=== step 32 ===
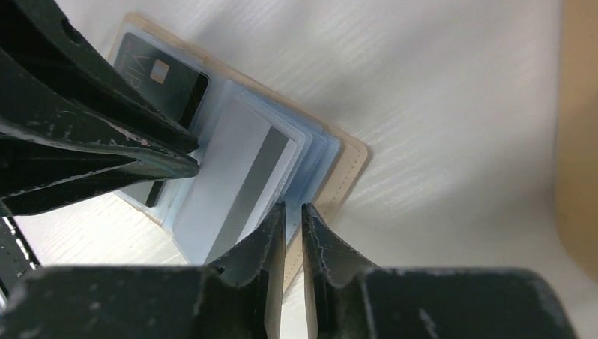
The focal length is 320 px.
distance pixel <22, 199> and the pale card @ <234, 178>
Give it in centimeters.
8.8 cm
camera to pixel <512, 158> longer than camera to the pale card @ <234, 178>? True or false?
False
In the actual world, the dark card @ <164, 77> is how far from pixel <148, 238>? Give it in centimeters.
9.9 cm
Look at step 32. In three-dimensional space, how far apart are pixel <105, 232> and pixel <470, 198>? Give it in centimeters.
21.8 cm
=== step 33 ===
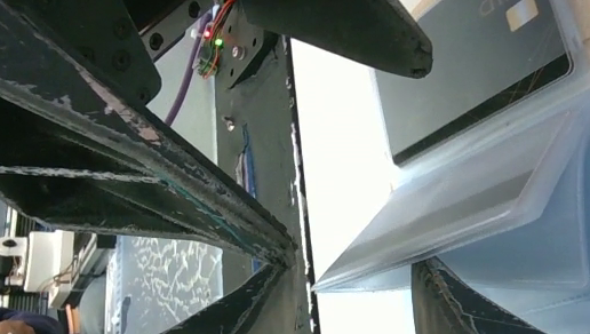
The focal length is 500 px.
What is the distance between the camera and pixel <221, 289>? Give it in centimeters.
37.0 cm
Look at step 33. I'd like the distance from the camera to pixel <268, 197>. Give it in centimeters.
32.6 cm
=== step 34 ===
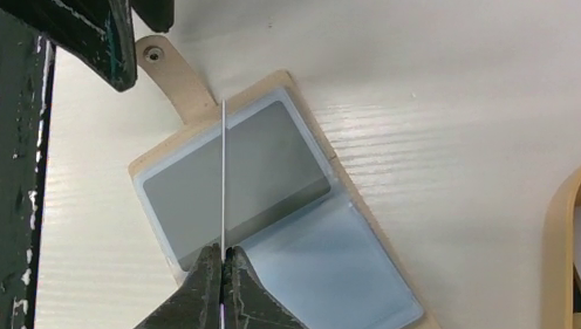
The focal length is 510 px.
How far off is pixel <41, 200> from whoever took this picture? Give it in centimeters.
29.1 cm
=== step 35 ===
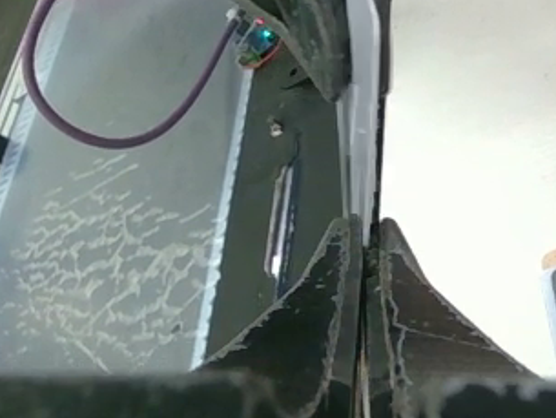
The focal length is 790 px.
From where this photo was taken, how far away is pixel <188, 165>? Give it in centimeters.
56.3 cm
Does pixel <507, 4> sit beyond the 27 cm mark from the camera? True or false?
True
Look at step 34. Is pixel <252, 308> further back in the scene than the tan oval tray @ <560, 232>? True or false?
False
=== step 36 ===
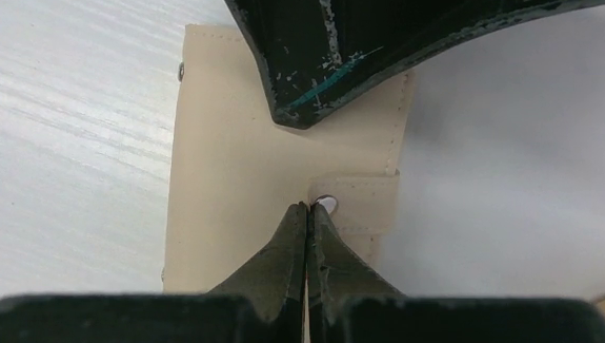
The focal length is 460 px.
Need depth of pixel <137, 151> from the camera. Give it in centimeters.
17.1 cm
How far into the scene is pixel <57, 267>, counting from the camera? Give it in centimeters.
17.8 cm
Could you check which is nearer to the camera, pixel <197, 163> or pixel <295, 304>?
Pixel <295, 304>
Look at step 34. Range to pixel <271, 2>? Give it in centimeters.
29.1 cm
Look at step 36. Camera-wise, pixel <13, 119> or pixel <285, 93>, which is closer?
Pixel <285, 93>
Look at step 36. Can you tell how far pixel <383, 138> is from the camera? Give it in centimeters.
15.2 cm
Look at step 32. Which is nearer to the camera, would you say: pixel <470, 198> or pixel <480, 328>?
Pixel <480, 328>
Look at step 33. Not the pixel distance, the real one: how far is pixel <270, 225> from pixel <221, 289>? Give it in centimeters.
27.1 cm
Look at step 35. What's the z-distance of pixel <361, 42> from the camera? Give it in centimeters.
14.3 cm
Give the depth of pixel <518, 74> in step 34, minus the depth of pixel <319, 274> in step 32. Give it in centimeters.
18.0 cm
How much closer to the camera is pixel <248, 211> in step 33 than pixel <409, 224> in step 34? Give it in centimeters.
13.1 cm
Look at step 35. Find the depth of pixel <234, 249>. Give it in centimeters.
47.9 cm
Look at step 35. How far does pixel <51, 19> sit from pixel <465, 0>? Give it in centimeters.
64.7 cm
